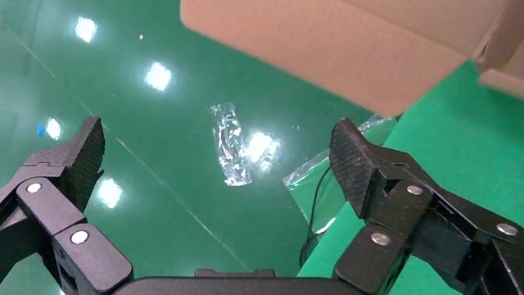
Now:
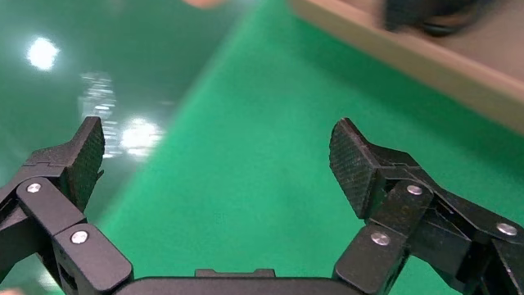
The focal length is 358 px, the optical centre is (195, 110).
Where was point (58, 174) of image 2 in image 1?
on the gripper
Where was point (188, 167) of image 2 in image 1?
hidden
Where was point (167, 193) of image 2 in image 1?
hidden
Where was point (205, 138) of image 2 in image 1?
hidden
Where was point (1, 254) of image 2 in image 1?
on the gripper
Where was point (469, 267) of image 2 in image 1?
on the gripper
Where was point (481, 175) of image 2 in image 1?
out of view
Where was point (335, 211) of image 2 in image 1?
out of view
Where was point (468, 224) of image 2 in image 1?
on the gripper
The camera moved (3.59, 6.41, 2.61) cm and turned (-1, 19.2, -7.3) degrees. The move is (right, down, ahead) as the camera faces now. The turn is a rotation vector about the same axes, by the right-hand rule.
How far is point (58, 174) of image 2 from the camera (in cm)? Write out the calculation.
In image 1: it moves with the camera, so can't triangulate
Depth by eye ≈ 11.3 cm
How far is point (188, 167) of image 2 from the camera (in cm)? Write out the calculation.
In image 1: hidden, so can't triangulate
Depth by eye ≈ 27.6 cm
